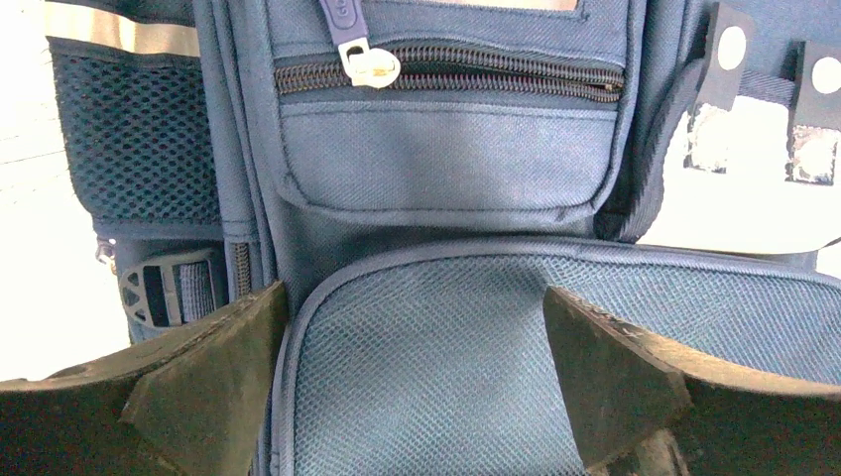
Q: Quick one: lateral offset from the jaws to the closed small pocket zipper located at (370, 67)?
A: Left by 1.3 centimetres.
